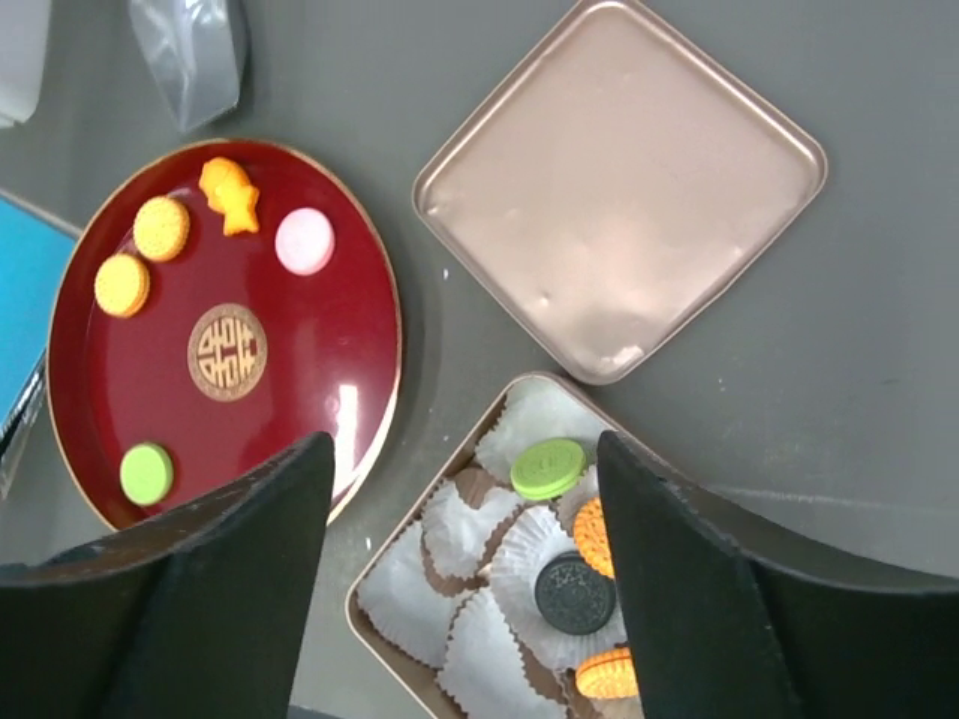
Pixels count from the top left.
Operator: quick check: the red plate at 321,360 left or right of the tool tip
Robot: Left, judging by the image.
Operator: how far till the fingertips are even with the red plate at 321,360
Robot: Looks like 18.2 centimeters.
